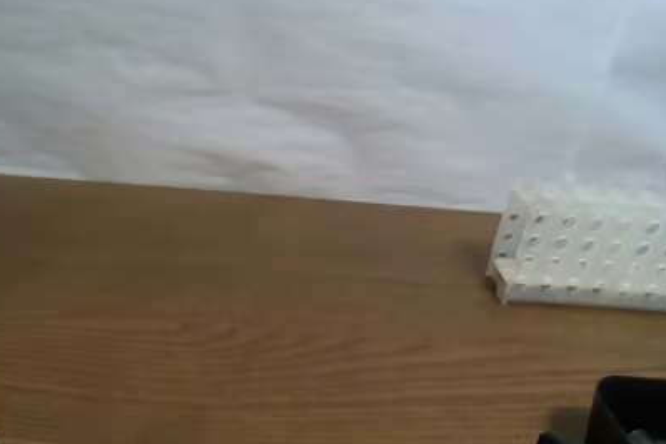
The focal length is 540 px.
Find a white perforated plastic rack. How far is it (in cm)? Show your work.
Pixel: (611, 247)
Opposite edges: (617, 305), (624, 192)
Size in pixels = sqrt((624 - 617)**2 + (305 - 192)**2) = 113 px
Physical size ~ 9.6 cm
Distance from the camera = focal length * physical size / size in pixels = 540 * 9.6 / 113 = 45.9 cm
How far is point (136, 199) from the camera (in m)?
0.612
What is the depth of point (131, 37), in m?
0.567
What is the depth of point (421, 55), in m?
0.550
